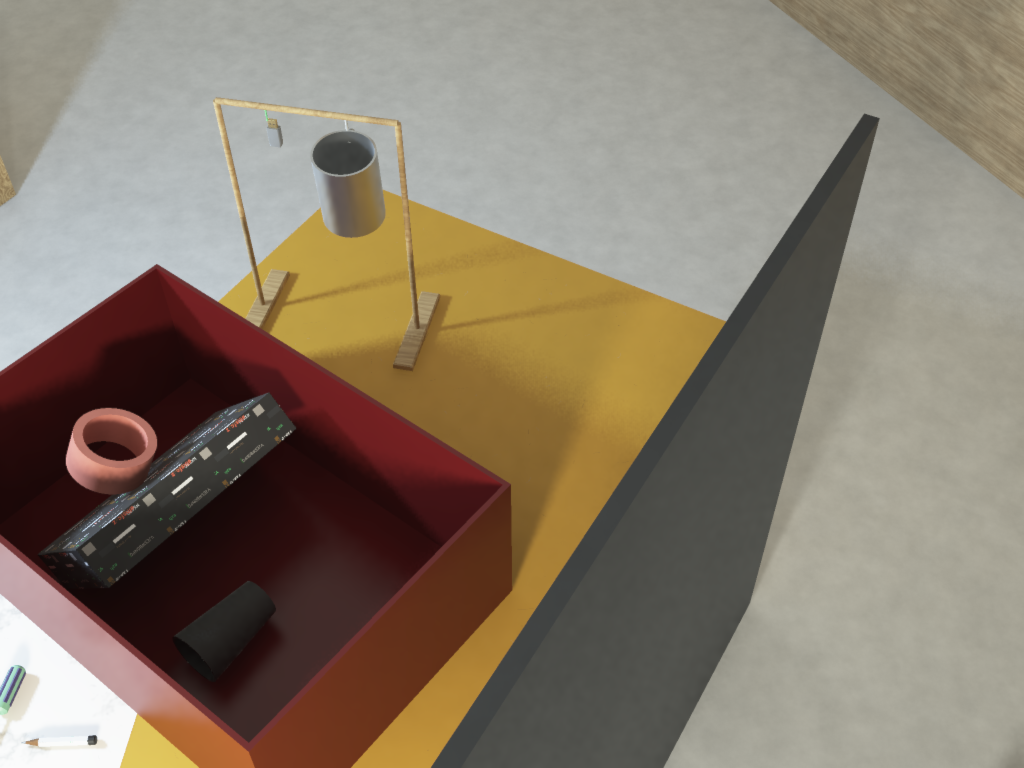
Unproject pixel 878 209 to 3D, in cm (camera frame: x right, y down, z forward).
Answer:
(95.7, -45.6, 307.8)

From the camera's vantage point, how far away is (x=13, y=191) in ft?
10.258

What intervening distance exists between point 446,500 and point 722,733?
945 millimetres

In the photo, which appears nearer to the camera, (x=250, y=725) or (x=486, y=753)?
(x=486, y=753)

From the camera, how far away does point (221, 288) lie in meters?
2.893

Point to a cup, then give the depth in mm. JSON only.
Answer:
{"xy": [224, 630], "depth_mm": 1372}

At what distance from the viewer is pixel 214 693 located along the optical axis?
138.8 centimetres

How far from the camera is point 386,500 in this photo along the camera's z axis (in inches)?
60.86

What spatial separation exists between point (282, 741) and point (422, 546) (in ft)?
1.340

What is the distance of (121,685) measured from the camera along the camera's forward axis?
132.8 centimetres

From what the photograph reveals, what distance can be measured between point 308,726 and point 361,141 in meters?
0.749

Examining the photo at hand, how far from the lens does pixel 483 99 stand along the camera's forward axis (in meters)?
3.423

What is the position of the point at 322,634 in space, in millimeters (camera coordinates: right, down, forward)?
(-231, 306, 1440)

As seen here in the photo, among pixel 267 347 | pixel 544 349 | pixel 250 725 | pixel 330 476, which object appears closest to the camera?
pixel 250 725

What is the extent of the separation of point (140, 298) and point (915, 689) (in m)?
1.525

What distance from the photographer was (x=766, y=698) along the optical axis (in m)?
2.151

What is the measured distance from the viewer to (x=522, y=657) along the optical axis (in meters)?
0.960

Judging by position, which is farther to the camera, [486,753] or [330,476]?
[330,476]
